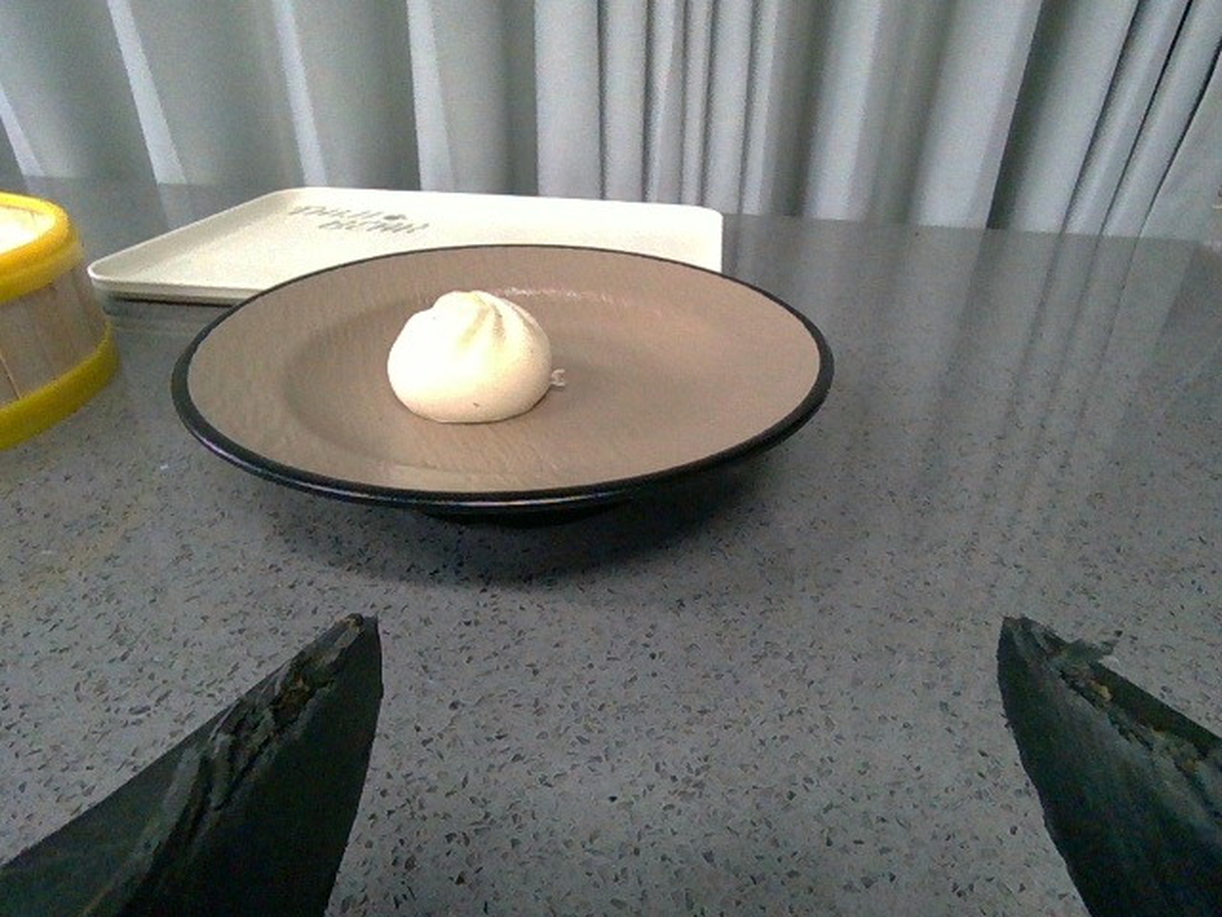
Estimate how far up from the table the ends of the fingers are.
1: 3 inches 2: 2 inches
1: 3 inches
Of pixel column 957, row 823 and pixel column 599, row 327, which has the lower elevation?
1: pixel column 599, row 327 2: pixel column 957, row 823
2: pixel column 957, row 823
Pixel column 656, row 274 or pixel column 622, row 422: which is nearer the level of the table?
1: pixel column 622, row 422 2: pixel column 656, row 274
1: pixel column 622, row 422
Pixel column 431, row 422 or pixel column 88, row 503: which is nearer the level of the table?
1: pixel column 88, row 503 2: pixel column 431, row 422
1: pixel column 88, row 503
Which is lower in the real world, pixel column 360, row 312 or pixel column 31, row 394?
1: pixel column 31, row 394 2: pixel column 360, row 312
1: pixel column 31, row 394
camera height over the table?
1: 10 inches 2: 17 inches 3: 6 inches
3: 6 inches
